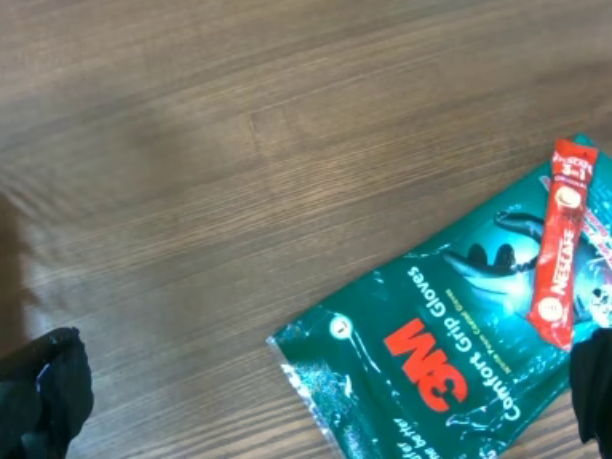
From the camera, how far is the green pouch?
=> 328 mm
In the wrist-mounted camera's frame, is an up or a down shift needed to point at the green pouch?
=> down
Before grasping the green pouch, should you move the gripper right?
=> yes
